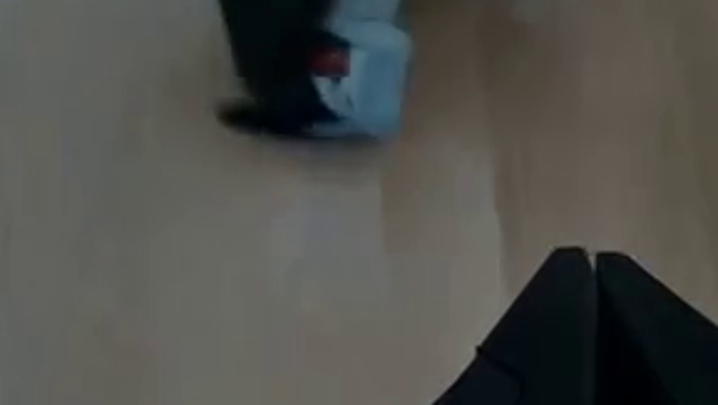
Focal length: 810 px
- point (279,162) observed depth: 12.2 in
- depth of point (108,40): 12.4 in
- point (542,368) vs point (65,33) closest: Point (542,368)
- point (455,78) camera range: 12.5 in
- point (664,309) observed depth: 3.3 in
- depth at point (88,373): 11.7 in
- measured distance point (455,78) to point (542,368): 10.1 in
